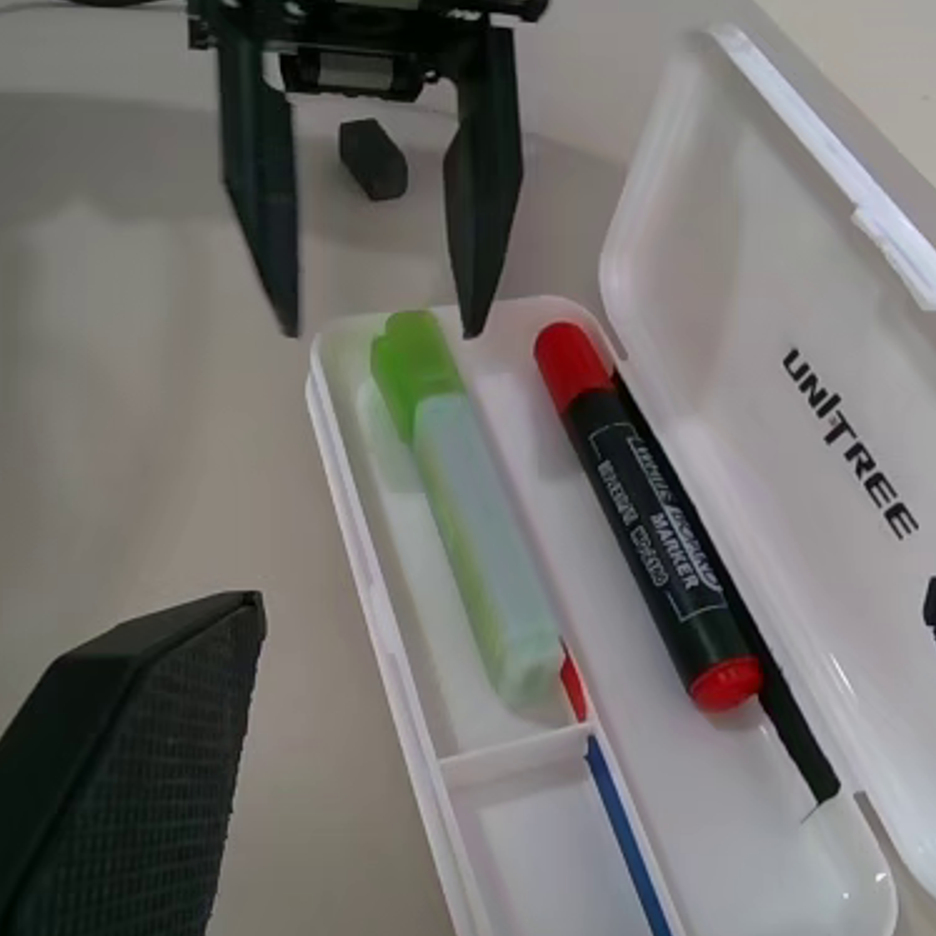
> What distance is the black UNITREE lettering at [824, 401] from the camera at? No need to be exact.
22 cm
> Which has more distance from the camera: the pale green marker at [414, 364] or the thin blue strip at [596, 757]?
The pale green marker
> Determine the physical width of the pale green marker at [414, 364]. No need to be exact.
2 cm
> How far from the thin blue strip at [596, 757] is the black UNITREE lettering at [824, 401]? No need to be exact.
9 cm
